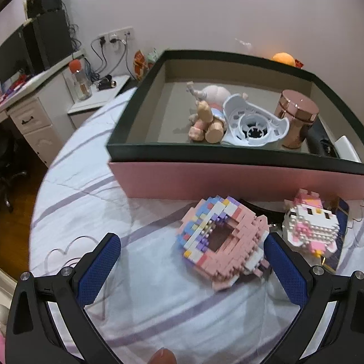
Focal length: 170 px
what is distance of the small doll seen at 209,112 to the camera
Answer in millimetres. ~125 mm
the depth at point 327,126? Answer in millimetres. ~185 mm
Give me the range from the camera to the rose-gold canister seen at 297,121. Answer in millimetres. ~127 mm
Need the farther of the pink box seen at 251,179 and point 95,127 from the camera. Point 95,127
depth of the white plastic shell seen at 254,123
Answer in millimetres. ~123 mm
How far does the camera sit from point 256,277? Answer in millimetres. ~94 mm
